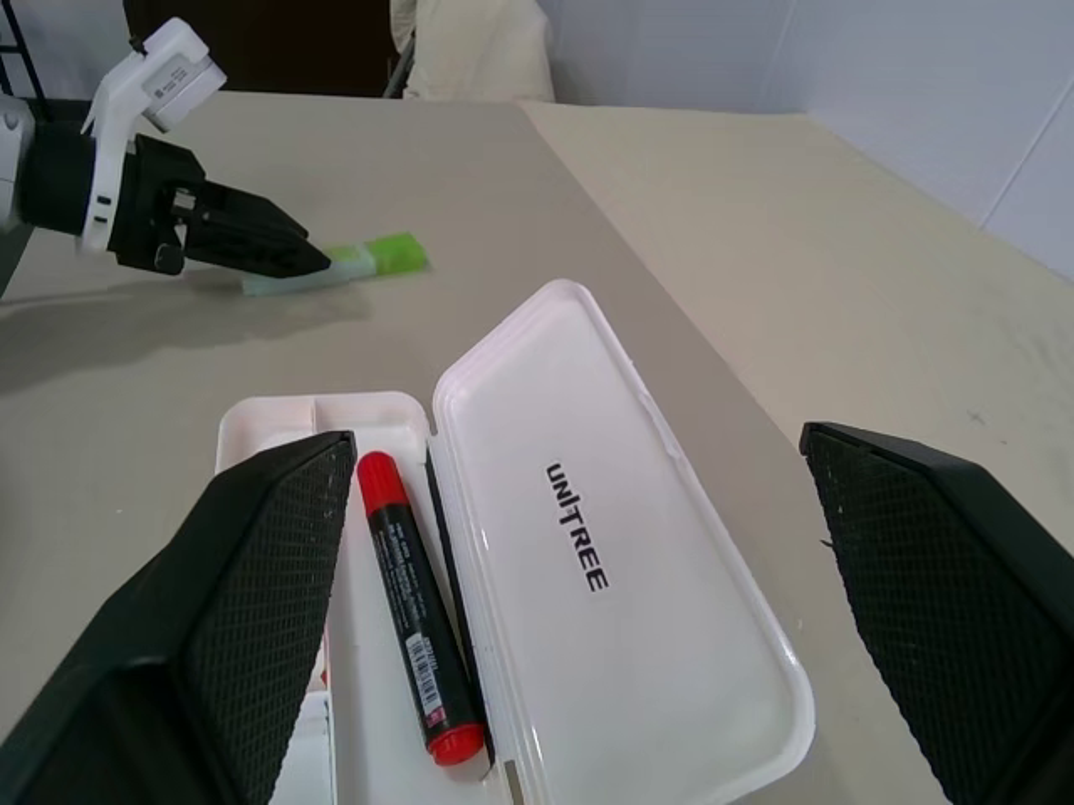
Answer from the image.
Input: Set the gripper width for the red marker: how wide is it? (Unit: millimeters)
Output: 18 mm
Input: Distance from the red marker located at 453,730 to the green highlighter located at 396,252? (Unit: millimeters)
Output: 310 mm
